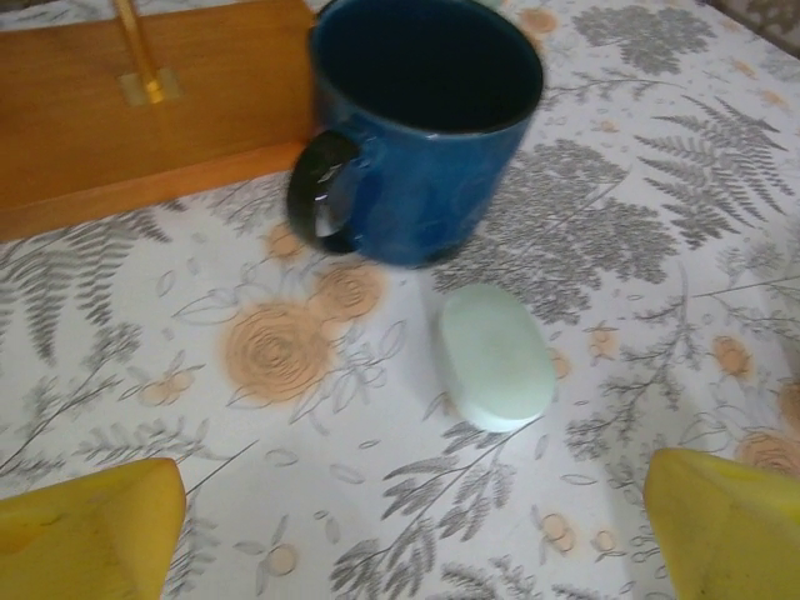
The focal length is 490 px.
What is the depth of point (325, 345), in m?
0.205
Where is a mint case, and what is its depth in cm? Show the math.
Location: (495, 356)
Edge pixels: (469, 285), (517, 429)
Apparent size = √((517 − 469)² + (429 − 285)²) = 152 px
Physical size ≈ 5.9 cm
Depth = focal length × physical size ÷ apparent size = 490 × 5.9 ÷ 152 = 19.0 cm
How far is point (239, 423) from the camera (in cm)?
18.3
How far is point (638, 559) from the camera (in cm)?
18.0
